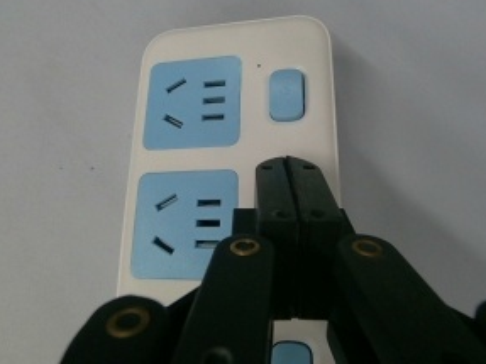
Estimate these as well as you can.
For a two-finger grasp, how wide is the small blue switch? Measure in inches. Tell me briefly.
I'd put it at 0.4 inches.
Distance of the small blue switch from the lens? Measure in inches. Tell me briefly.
4.7 inches or so.
